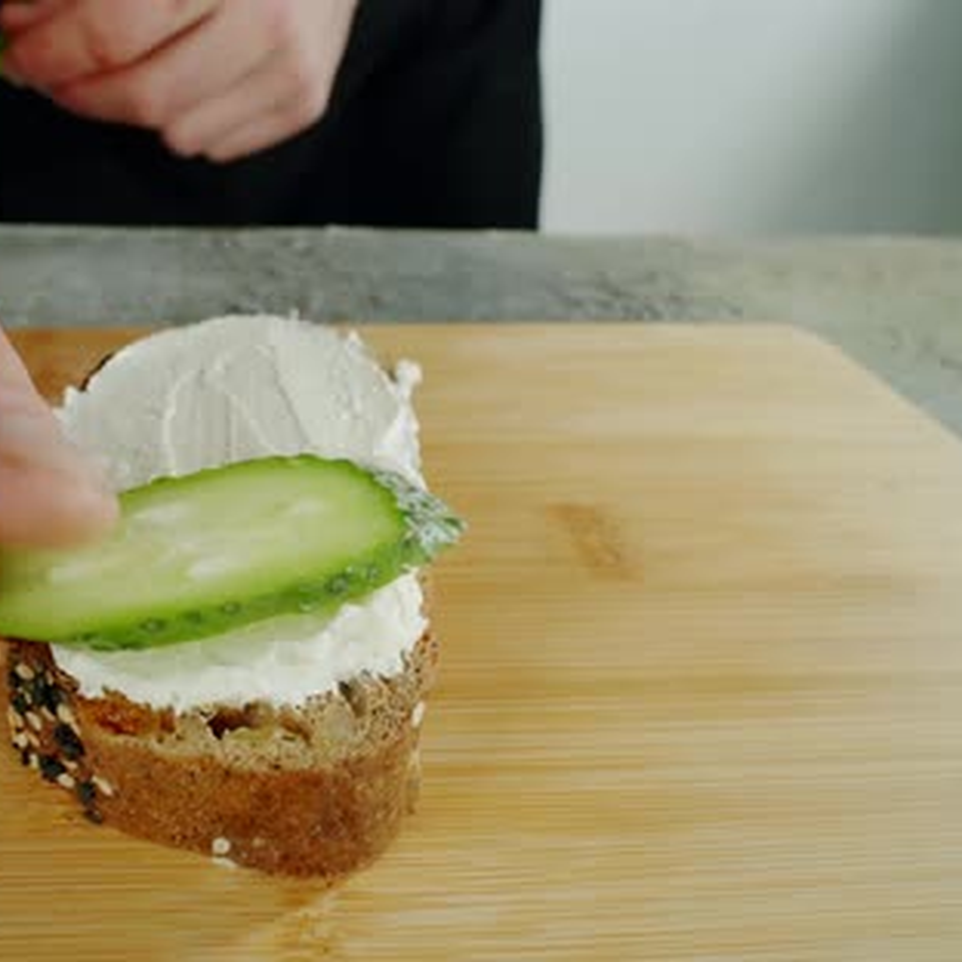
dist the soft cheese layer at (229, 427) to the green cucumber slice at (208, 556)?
Approx. 5.1cm
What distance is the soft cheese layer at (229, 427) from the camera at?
Approx. 27.4cm
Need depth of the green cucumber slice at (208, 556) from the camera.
Approx. 22.7cm
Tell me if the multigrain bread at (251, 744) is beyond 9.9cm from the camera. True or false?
True
